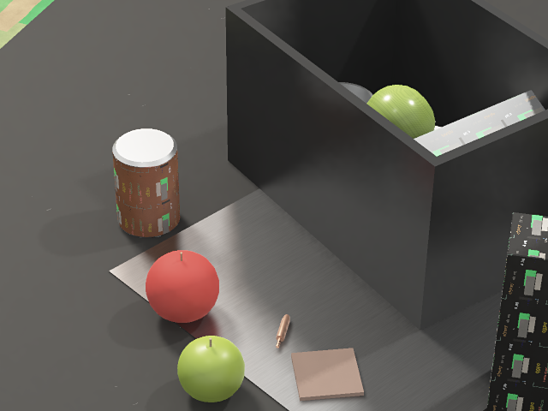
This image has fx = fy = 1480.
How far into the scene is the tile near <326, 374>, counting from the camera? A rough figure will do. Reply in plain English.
1.5 metres.
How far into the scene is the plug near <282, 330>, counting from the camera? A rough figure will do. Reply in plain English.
1.6 metres.
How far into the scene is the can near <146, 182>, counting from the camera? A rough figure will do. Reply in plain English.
1.7 metres.
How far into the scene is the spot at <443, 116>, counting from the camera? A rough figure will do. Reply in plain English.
1.9 metres.
